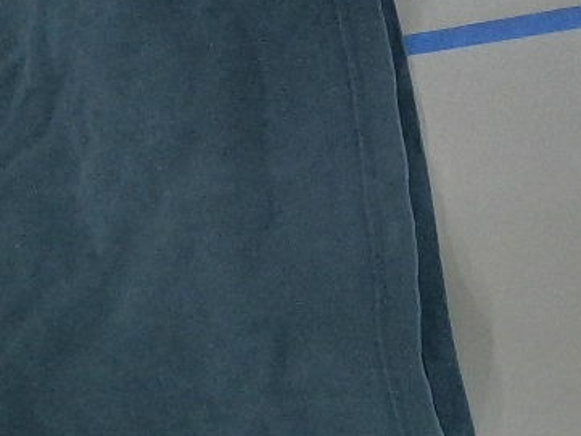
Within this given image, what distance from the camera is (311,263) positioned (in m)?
0.363

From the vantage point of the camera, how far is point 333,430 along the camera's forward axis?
1.202 feet

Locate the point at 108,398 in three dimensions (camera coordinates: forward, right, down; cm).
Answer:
(41.2, -9.6, 9.5)

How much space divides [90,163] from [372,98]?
0.160 metres

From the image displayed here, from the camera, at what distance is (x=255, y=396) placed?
381mm

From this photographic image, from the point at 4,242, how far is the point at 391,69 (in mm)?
242

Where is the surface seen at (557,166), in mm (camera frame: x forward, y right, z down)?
(320, 117, -22)

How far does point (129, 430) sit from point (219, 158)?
15.3 centimetres

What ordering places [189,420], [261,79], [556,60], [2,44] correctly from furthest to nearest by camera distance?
[2,44] → [189,420] → [261,79] → [556,60]

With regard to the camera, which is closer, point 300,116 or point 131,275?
point 300,116

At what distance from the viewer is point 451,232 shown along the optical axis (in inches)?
13.45

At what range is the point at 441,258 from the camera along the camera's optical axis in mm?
345

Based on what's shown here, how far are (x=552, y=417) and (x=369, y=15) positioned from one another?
200 mm

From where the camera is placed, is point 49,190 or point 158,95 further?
point 49,190

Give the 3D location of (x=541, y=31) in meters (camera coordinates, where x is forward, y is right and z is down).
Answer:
(0.317, 0.111, -0.082)

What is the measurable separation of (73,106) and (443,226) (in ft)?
0.689

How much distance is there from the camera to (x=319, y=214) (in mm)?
360

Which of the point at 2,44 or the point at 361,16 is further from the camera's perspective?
the point at 2,44

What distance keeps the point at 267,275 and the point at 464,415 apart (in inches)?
4.45

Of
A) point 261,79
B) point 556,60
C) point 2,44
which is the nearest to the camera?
point 556,60

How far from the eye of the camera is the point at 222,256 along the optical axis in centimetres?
38.1

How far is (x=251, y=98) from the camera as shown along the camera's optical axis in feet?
1.207

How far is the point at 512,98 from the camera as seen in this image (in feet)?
1.064
